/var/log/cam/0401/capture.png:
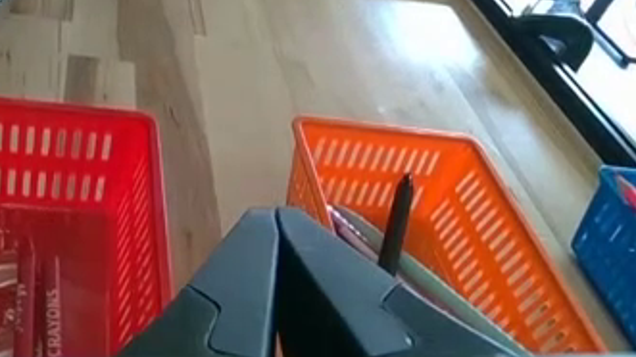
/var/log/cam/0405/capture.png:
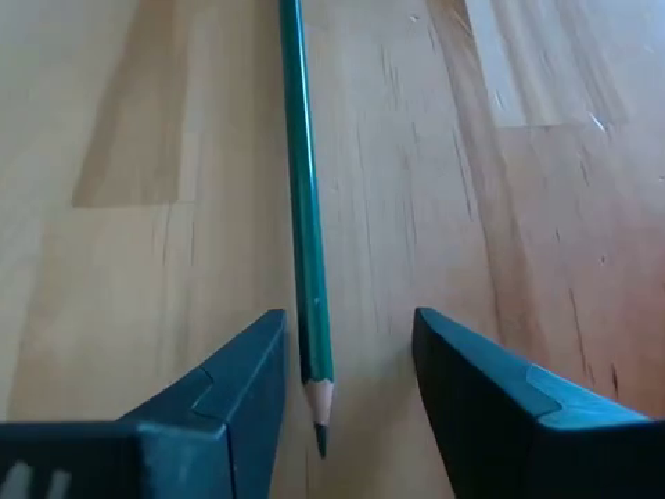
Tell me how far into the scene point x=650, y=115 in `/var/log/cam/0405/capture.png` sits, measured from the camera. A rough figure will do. 13 cm
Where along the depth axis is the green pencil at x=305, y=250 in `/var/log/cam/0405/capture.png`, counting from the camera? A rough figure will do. 11 cm
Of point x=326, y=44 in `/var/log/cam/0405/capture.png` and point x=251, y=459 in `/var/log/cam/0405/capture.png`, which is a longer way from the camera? Point x=326, y=44 in `/var/log/cam/0405/capture.png`
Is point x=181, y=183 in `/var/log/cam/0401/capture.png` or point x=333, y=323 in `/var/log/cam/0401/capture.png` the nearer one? Point x=333, y=323 in `/var/log/cam/0401/capture.png`
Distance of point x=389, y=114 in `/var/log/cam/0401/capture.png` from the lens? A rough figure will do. 46 cm
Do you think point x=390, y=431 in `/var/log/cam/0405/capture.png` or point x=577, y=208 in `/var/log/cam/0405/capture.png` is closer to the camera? Point x=390, y=431 in `/var/log/cam/0405/capture.png`
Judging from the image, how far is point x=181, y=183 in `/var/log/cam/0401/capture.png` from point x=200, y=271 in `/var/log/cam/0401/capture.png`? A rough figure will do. 27 cm
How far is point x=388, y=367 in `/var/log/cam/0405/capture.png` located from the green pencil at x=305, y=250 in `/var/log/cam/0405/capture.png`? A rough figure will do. 3 cm
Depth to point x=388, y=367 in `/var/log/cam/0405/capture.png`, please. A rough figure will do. 11 cm
